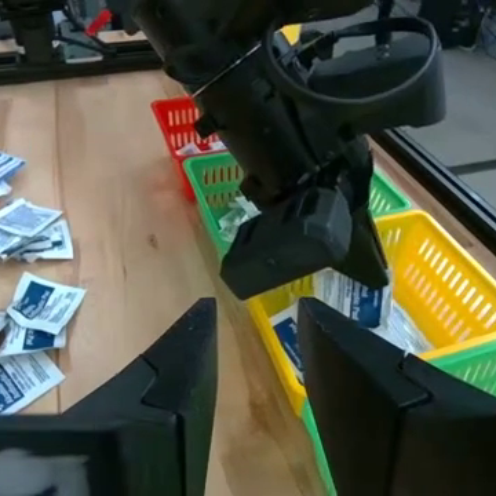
<question>Measured from the gripper fingertips, where does the white packet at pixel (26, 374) sit? Use cm and the camera axes x right, y down, z forward, and give x, y, z.</question>
<answer>[-13.8, 6.4, 17.7]</answer>
